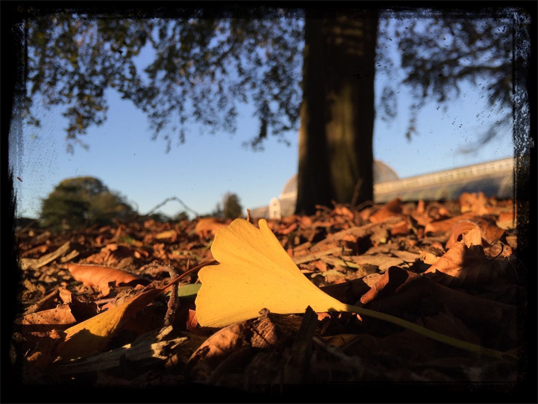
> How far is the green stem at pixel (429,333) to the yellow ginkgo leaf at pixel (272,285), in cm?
5.3 cm
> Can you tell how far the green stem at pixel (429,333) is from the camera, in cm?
15.4 cm
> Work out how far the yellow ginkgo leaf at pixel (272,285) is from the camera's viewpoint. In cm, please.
16.4 cm
